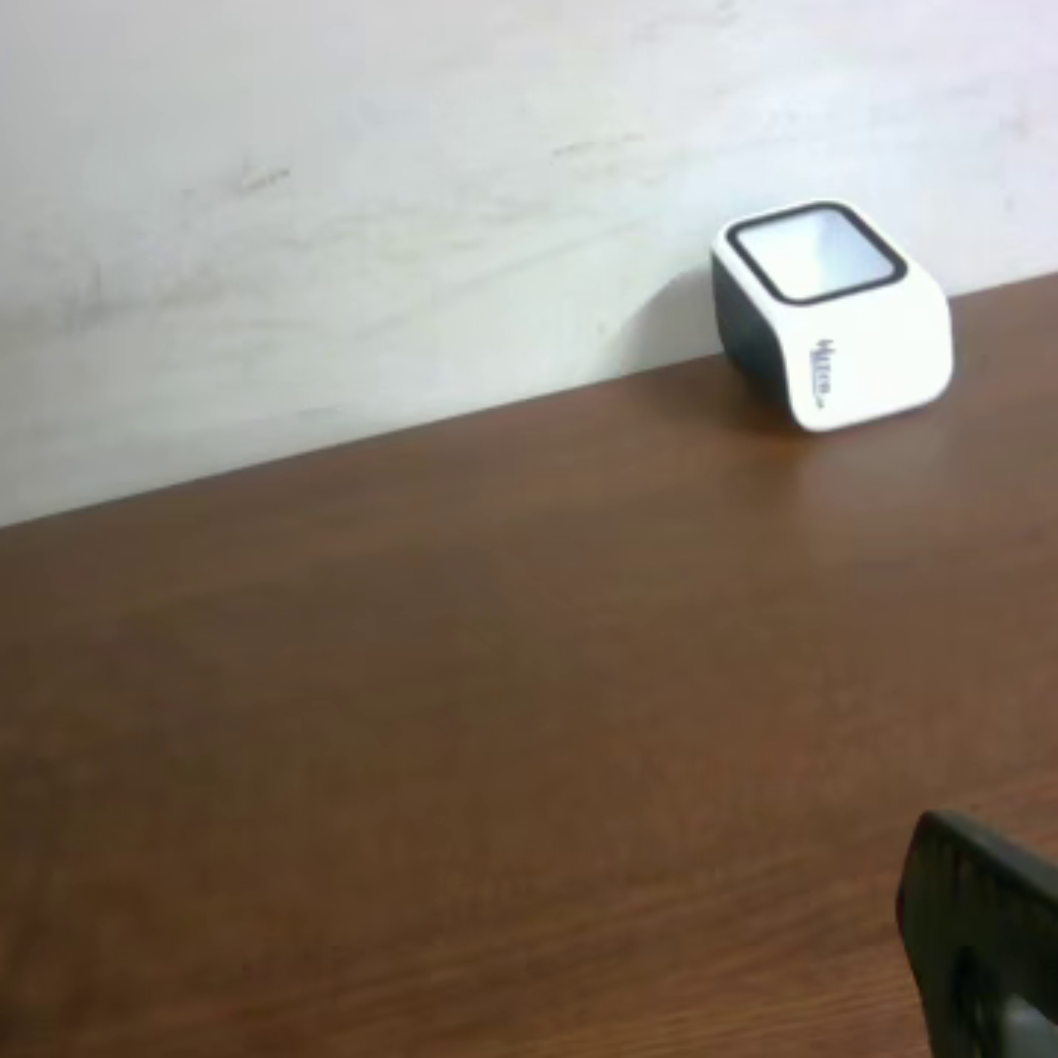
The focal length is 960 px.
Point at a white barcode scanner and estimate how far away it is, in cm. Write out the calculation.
Pixel: (828, 305)
Edge pixels: (725, 340), (937, 287)
Size in the image = √((937 - 725)² + (340 - 287)²) = 219 px
Actual size ≈ 11.6 cm
Depth = focal length × actual size / size in the image = 960 × 11.6 / 219 = 50.8 cm
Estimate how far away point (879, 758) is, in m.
0.316
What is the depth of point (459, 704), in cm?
38.6
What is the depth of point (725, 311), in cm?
57.6
